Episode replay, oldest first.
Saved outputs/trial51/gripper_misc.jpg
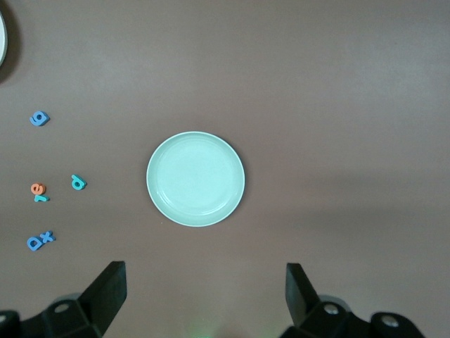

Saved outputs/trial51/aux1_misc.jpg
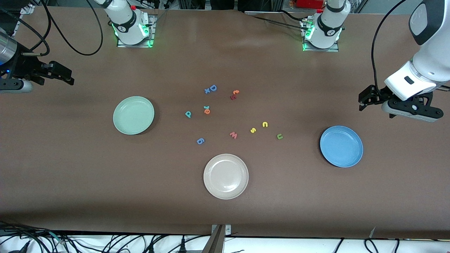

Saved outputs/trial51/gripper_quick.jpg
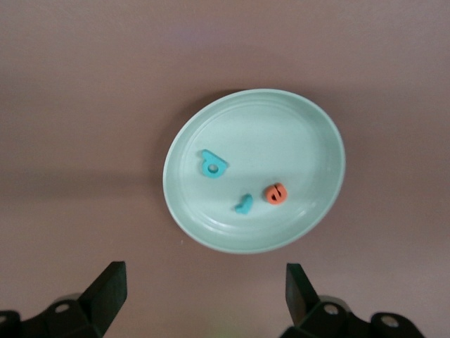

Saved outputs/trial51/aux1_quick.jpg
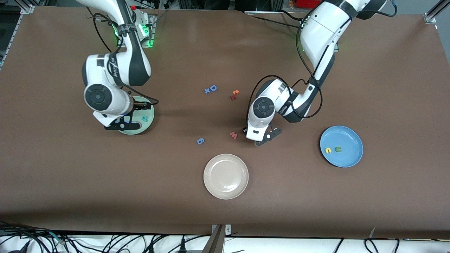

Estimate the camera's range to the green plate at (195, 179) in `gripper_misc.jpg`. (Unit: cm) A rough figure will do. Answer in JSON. {"result_cm": 57}
